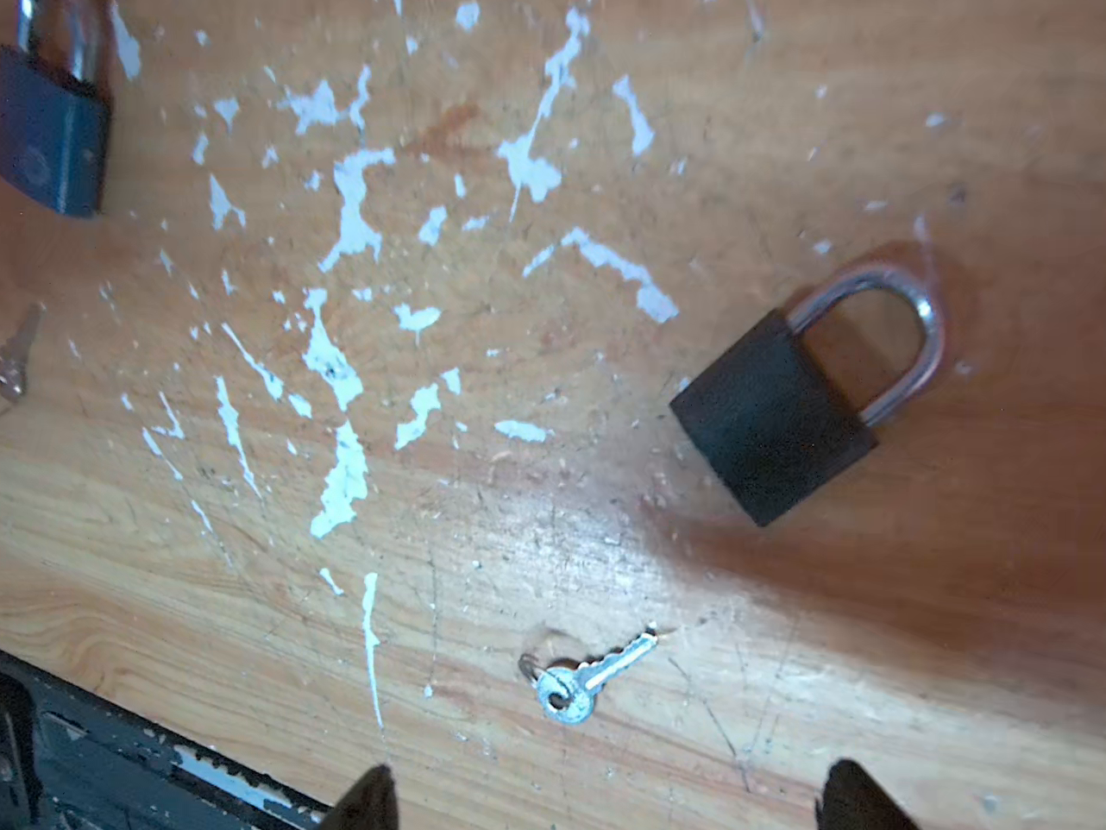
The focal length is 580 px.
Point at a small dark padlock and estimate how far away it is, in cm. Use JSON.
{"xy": [775, 429], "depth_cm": 11.5}
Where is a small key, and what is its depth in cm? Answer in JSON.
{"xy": [568, 688], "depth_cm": 15.8}
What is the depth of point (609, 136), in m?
0.127
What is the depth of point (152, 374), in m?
0.197
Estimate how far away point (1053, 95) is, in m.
0.099
